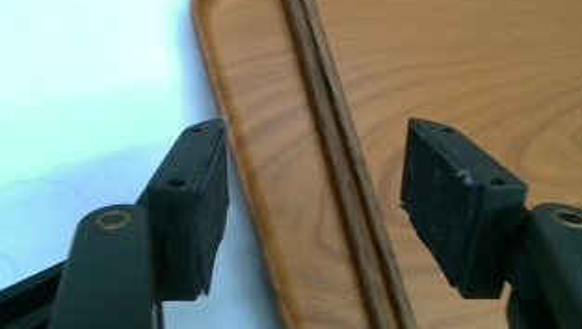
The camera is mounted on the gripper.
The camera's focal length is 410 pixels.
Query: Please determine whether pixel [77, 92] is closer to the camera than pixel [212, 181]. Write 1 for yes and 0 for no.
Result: 0
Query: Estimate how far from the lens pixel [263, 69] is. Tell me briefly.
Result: It's about 16.4 centimetres away.
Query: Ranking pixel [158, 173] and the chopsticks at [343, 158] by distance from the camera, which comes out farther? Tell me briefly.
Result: That's the chopsticks at [343, 158].
